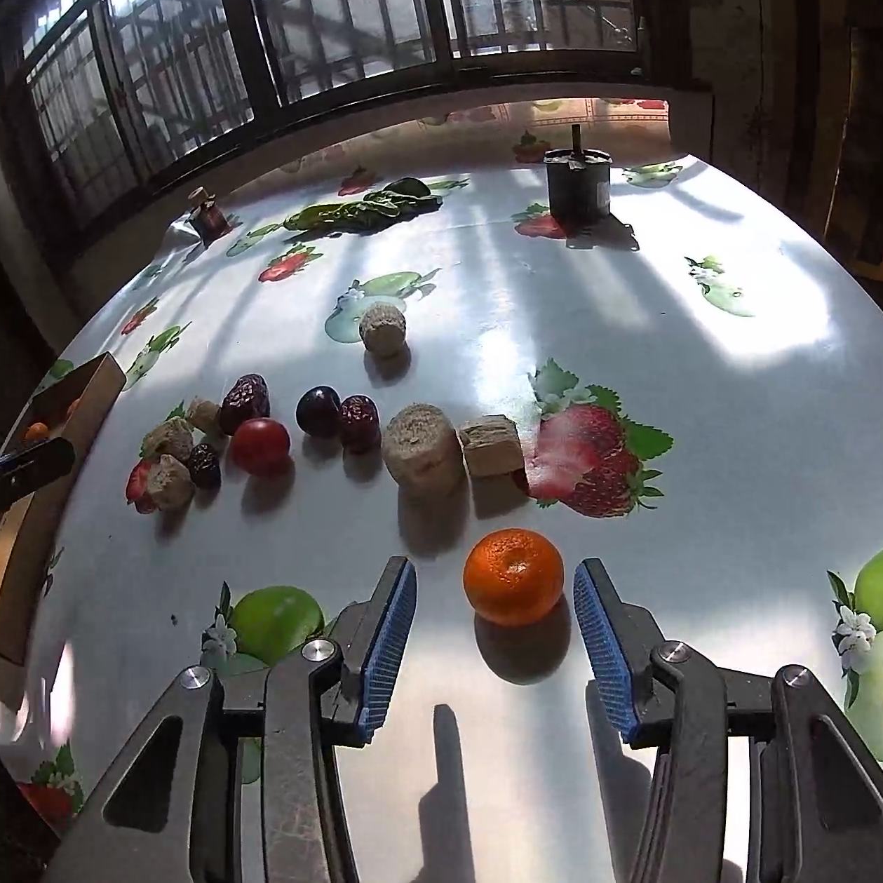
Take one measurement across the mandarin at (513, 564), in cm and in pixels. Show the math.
Physical span ≈ 3.3 cm
Edge pixels: (513, 528), (513, 628)
Apparent span = 628 − 528 = 100 px
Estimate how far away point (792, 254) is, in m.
0.220
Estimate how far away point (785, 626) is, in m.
0.123
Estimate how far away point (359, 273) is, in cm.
32.4
